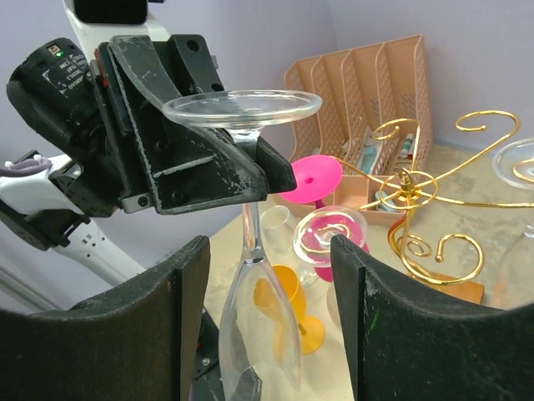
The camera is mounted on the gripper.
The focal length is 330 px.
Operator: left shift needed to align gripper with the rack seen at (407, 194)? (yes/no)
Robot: No.
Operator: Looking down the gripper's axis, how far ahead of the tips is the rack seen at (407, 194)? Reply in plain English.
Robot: Only counting the approach direction, the rack seen at (407, 194) is forward of the fingertip plane by 0.132 m.
